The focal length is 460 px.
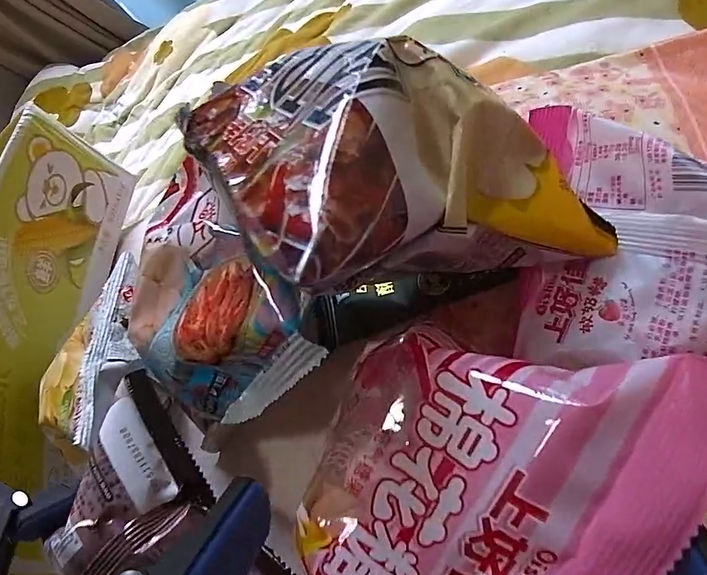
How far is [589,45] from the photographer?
41.9 centimetres

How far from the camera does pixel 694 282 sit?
99 millimetres

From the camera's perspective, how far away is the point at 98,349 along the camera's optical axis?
7.86 inches

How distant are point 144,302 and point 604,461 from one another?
0.166 metres

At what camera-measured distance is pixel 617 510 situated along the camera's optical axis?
0.069 metres

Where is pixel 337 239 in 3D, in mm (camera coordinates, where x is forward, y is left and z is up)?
(99, 4, 10)

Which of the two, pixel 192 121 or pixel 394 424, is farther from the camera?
pixel 192 121

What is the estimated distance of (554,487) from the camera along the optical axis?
0.077 metres

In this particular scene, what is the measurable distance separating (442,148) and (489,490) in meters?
0.080

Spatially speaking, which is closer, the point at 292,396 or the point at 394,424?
the point at 394,424

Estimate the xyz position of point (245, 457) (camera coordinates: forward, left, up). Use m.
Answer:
(0.197, 0.051, -0.075)

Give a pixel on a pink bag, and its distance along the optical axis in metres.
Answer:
[507, 534], 0.080 metres

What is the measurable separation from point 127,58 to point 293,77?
130.9 cm

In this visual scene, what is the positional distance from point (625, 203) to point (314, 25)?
0.720 meters

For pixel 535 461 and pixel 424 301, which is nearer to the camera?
pixel 535 461

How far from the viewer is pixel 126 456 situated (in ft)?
0.455

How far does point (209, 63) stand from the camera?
836 millimetres

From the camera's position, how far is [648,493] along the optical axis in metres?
0.066
